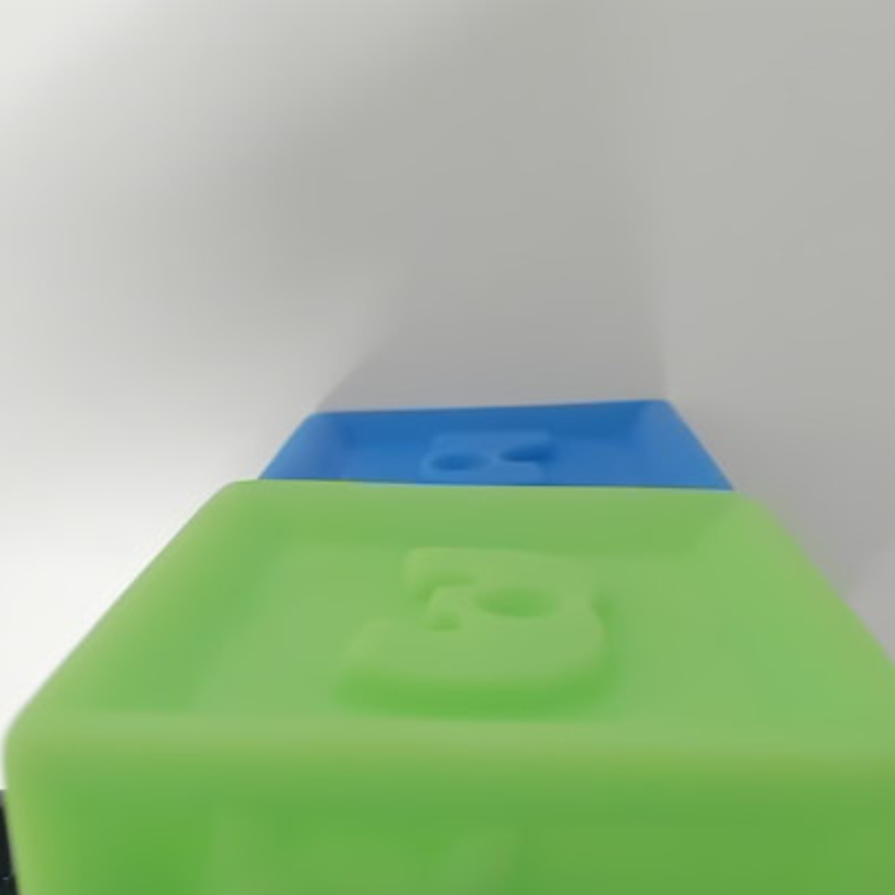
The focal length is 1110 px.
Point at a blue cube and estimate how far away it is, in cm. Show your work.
Location: (605, 445)
Edge pixels: (291, 438), (700, 445)
Size in the image = √((700 − 291)² + (445 − 438)²) = 409 px
True size ≈ 5.2 cm
Depth = focal length × true size ÷ size in the image = 1110 × 5.2 ÷ 409 = 14.1 cm
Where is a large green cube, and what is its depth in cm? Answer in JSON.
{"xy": [410, 770], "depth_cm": 6.4}
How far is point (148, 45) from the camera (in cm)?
15.0
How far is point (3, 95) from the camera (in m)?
0.152
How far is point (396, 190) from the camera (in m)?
0.155
